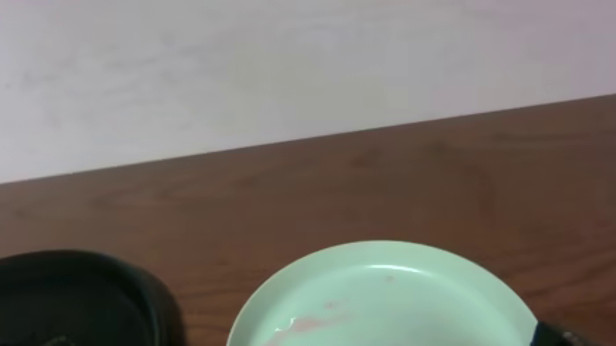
1. How far back from the lens is the surface at (x=503, y=257) in centimetres? Roughly is fine. Answer in JSON.
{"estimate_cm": 35}
2. Can you see whether the surface at (x=572, y=95) or the surface at (x=120, y=304) is farther from the camera? Answer in JSON.
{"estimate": "surface at (x=572, y=95)"}
3. Which sits closer to the camera, the surface at (x=108, y=309) or the surface at (x=259, y=177), in this frame? Answer in JSON.
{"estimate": "surface at (x=108, y=309)"}
4. how much behind the surface at (x=298, y=194) is the surface at (x=10, y=145)
(in centimetres) Roughly is fine. Answer in JSON.
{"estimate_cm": 14}
